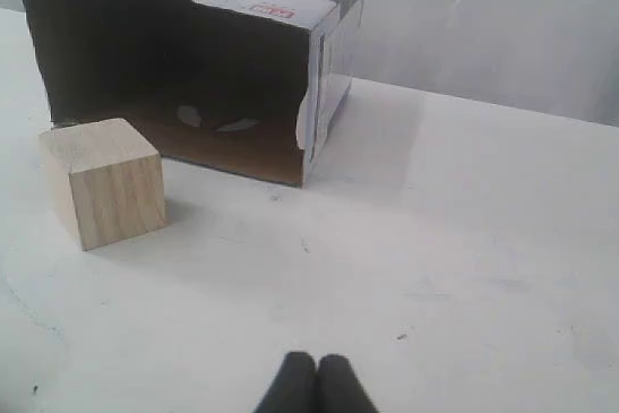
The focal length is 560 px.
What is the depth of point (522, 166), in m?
0.551
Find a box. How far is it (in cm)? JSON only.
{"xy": [231, 102], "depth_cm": 56.0}
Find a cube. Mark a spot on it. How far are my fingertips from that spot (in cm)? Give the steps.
Where the fingertips would meet: at (314, 395), depth ≈ 12.0 cm
Cube: at (103, 166), depth ≈ 35.1 cm
Ahead = object depth - fingertip depth = 35.1 - 12.0 = 23.1 cm
Right of the fingertips ≈ -13.3 cm
Down from the fingertips ≈ -8.3 cm
Straight-line distance = √(ahead² + right² + down²) = √(23.1² + (-13.3)² + (-8.3)²) = 27.9 cm
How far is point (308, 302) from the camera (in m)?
0.363
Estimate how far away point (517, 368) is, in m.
0.338
